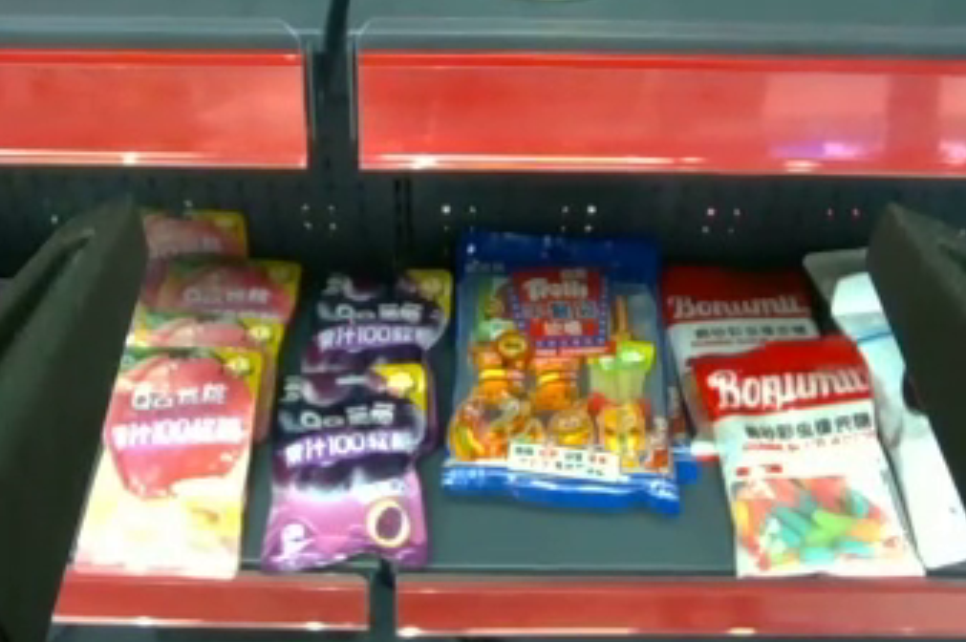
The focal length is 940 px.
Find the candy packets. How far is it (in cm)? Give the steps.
Location: (560, 376)
Edges: (459, 363), (665, 379)
Apparent size = sqrt((665 - 459)^2 + (379 - 363)^2) = 207 px
True size ≈ 14.7 cm
Distance = focal length * true size / apparent size = 940 * 14.7 / 207 = 66.8 cm
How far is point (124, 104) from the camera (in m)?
0.316
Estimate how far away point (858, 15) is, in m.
0.326
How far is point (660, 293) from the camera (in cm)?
74.5
